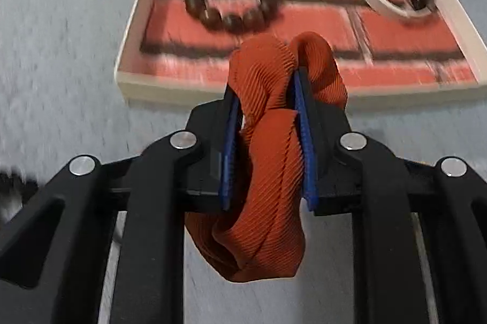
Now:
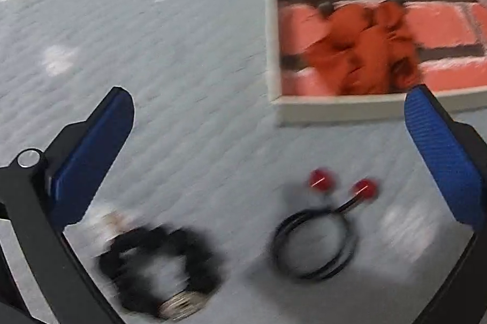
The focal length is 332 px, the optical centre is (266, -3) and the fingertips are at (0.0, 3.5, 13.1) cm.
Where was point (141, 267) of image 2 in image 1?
[0, 209]
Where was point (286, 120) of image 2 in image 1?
[128, 96]
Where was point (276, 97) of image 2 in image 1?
[120, 74]
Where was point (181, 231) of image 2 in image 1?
[34, 182]
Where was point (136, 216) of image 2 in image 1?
[0, 164]
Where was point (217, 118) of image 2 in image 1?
[79, 91]
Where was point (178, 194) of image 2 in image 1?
[36, 150]
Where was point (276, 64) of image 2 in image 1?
[133, 47]
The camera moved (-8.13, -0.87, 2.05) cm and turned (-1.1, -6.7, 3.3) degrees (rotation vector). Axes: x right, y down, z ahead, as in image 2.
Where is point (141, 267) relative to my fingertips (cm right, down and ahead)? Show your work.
In image 1: (0, 209)
Lens distortion: too large to triangulate
Estimated depth ~ 13.6 cm
Right of the camera ~ -7.5 cm
Down from the camera ~ 16.0 cm
Offset = (right, down, depth) - fingertips = (-7.5, 16.0, 13.6) - (0.0, 3.5, 13.1) = (-7.5, 12.5, 0.5) cm
If I closed now, would that point be between the fingertips? no
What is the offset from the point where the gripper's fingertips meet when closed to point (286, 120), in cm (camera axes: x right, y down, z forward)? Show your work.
In image 1: (128, 96)
Lens distortion: too large to triangulate
Estimated depth ~ 21.5 cm
Right of the camera ~ 1.3 cm
Down from the camera ~ 8.4 cm
Offset = (right, down, depth) - fingertips = (1.3, 8.4, 21.5) - (0.0, 3.5, 13.1) = (1.3, 4.9, 8.4) cm
If I closed now, would that point be between the fingertips? no
